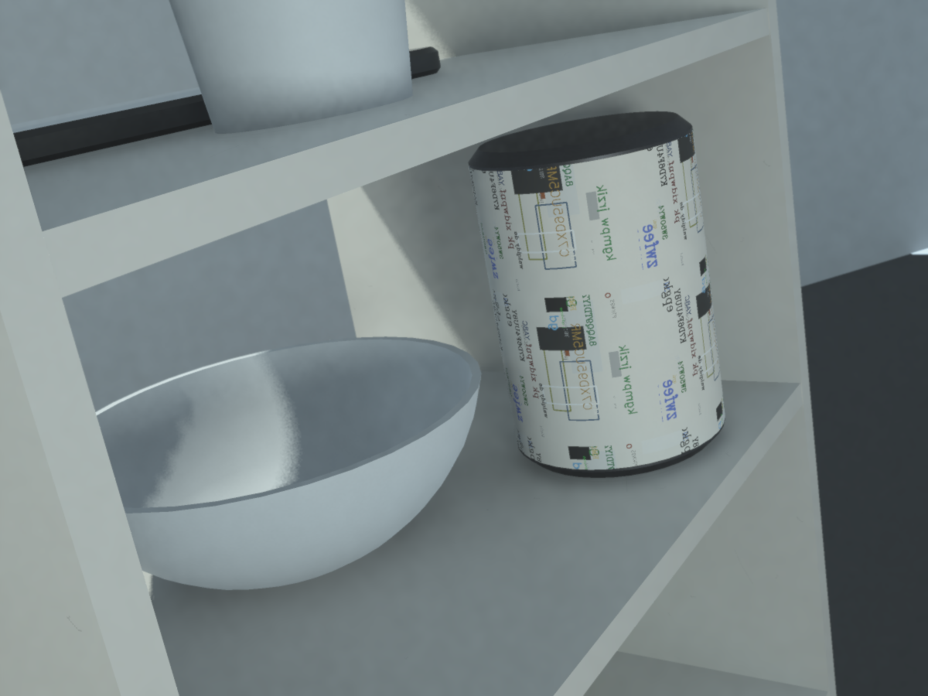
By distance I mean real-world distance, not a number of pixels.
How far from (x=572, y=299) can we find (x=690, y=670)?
0.221m

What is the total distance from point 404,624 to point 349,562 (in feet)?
0.114

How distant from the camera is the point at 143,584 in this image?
0.153 metres

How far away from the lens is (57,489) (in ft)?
0.462

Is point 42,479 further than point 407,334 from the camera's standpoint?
No

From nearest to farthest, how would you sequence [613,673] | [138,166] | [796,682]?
[138,166] < [796,682] < [613,673]

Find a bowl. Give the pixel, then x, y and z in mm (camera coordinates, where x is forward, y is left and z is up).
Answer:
(284, 443), at (401, 66, -35)

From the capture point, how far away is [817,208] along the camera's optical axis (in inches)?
170.56

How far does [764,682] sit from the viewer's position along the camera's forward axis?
0.462 m

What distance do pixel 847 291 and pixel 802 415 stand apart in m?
4.042

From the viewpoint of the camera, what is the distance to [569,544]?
0.322 metres

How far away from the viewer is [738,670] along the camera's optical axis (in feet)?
1.542

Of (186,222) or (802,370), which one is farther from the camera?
(802,370)

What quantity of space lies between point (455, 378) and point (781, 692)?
20.9cm

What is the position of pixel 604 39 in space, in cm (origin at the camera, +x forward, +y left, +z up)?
(35.6, -4.6, 10.1)

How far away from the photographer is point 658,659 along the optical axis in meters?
0.491

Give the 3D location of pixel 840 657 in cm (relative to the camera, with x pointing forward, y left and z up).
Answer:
(207.4, -71.7, -59.0)

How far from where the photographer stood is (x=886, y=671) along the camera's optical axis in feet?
6.598
